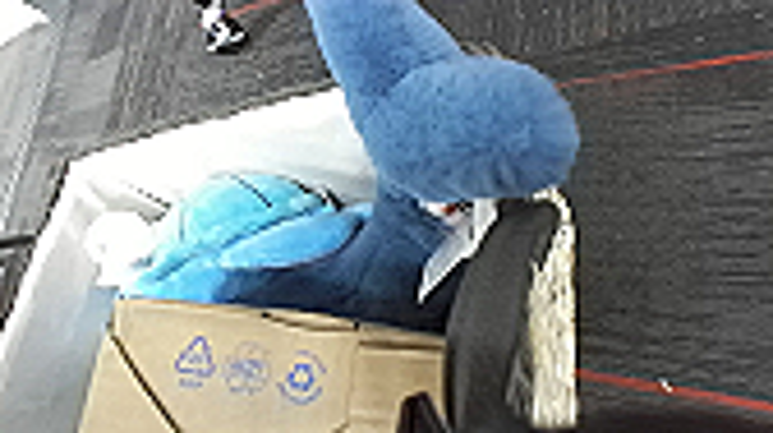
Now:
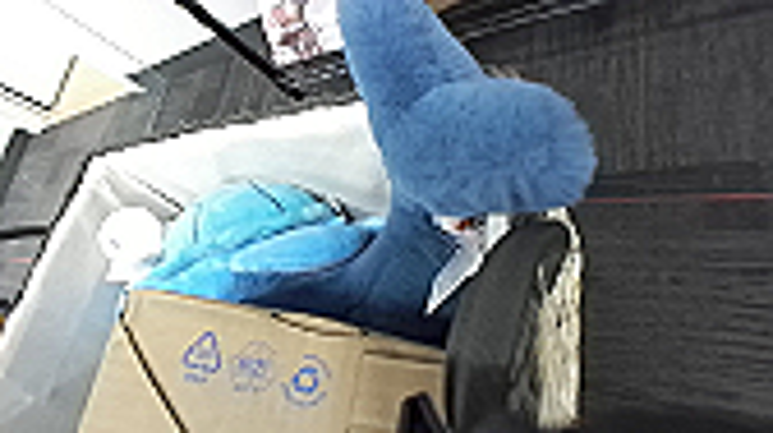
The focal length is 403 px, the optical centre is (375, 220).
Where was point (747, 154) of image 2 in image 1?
[738, 1]
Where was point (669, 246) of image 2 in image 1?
[633, 134]
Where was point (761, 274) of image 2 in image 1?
[752, 158]
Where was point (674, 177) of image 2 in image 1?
[642, 44]
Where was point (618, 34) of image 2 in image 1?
out of view
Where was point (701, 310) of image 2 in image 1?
[672, 214]
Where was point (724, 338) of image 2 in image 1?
[700, 247]
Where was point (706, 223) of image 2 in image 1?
[682, 99]
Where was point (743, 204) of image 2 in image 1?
[731, 69]
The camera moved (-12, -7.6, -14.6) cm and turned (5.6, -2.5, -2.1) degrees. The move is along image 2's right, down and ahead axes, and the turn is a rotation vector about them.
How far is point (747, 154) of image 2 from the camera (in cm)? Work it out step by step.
Match in image 1: (738, 1)
Lens distortion: small
Corrected for the turn = (738, 1) rotated by (-5.6, 2.5, 2.1) degrees = (760, 55)
Shift in y = 55 - 154 = -99 px
Pixels from centre = 55 - 220 = -165 px
Depth = (focal length · move down - pixels from centre · move ahead) / shift = (403 · (-7.6) - (-165) · (-14.6)) / (-99) = (-3062.8 - 2409) / (-99) = -5471.8 / (-99) = 55.3 cm
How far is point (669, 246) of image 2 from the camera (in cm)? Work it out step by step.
Match in image 1: (633, 134)
Lens distortion: small
Corrected for the turn = (633, 134) rotated by (-5.6, 2.5, 2.1) degrees = (657, 182)
Shift in y = 182 - 246 = -64 px
Pixels from centre = 182 - 220 = -38 px
Depth = (focal length · move down - pixels from centre · move ahead) / shift = (403 · (-7.6) - (-38) · (-14.6)) / (-64) = (-3062.8 - 554.8) / (-64) = -3617.6 / (-64) = 56.5 cm
